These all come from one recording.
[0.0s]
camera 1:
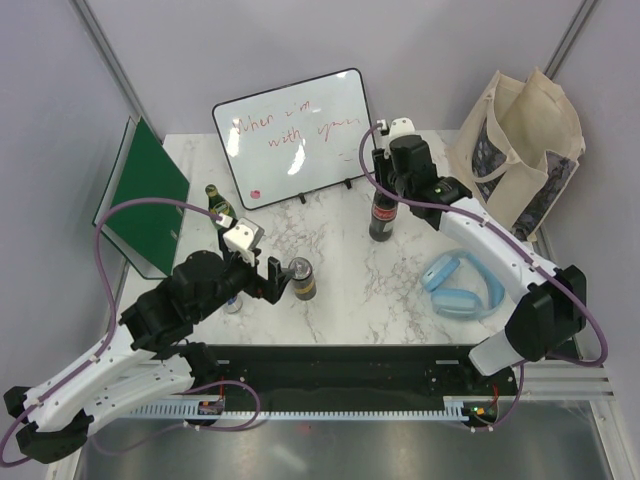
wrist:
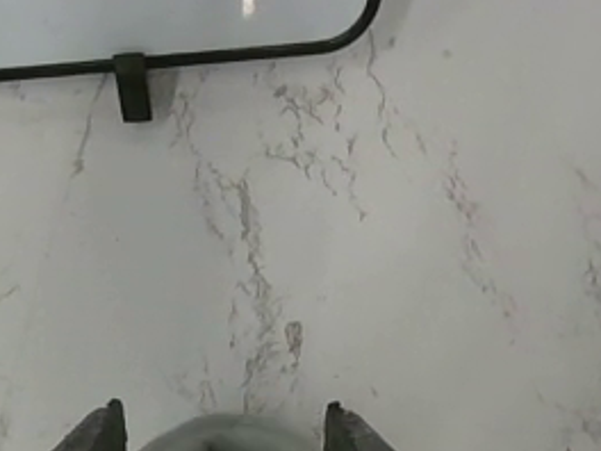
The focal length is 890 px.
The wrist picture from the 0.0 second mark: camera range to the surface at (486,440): 14.9 inches
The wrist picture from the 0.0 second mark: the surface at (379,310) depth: 15.3 inches
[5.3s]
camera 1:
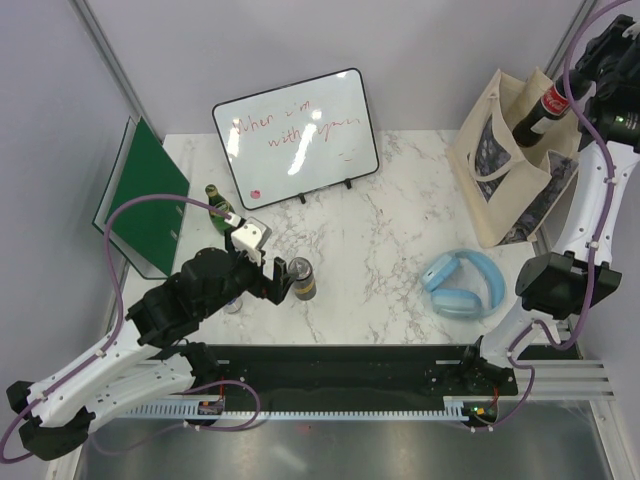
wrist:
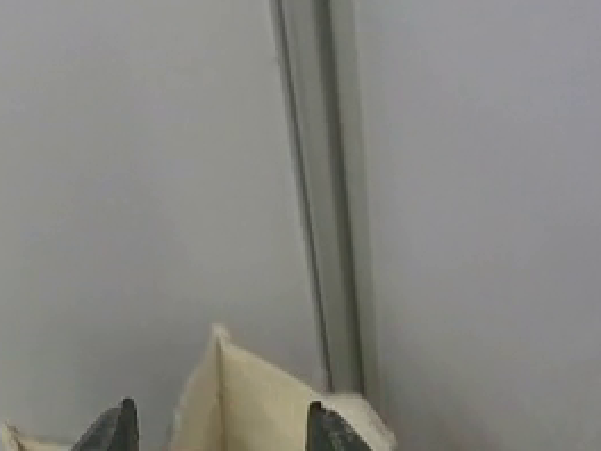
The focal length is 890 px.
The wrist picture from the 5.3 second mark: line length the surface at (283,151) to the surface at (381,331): 5.0 inches
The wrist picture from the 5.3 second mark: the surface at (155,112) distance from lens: 17.2 inches
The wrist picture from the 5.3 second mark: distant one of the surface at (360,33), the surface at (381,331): the surface at (381,331)
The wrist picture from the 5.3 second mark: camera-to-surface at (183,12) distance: 16.2 inches
